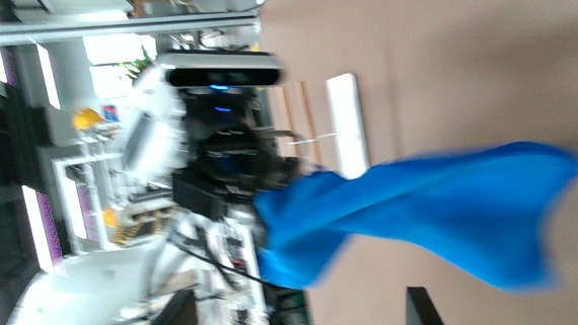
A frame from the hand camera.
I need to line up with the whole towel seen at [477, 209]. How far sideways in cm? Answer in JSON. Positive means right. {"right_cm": 12.6}
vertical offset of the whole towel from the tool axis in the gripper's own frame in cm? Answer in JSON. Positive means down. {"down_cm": -0.4}
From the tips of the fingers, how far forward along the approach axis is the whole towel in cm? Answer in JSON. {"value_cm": 13.3}
